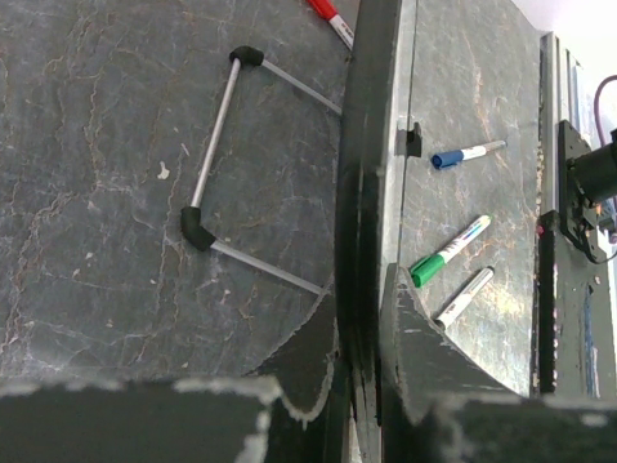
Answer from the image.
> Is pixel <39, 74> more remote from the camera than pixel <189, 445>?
Yes
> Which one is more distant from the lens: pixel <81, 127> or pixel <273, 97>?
Pixel <273, 97>
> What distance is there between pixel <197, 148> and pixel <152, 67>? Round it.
Around 6 cm
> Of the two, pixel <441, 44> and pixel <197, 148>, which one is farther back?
Pixel <441, 44>
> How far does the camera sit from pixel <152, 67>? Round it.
Around 34 cm
